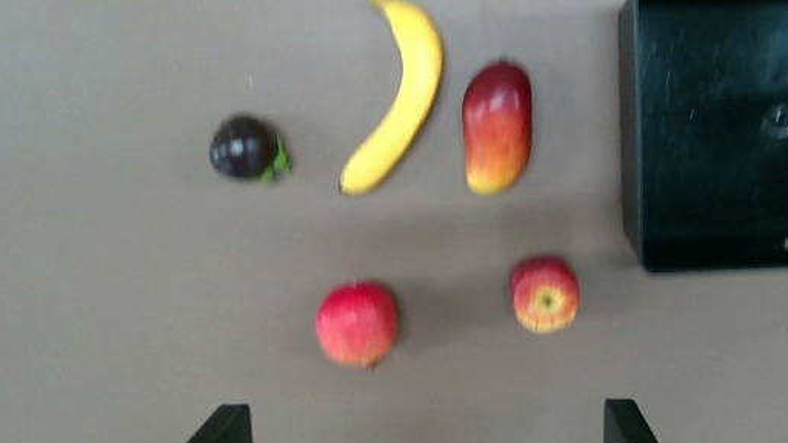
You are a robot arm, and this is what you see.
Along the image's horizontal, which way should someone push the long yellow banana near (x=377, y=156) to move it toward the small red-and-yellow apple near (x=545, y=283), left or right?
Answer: right
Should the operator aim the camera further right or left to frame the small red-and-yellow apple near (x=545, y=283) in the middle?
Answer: right
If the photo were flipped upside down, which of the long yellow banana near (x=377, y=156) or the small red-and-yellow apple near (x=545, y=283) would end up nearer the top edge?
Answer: the small red-and-yellow apple
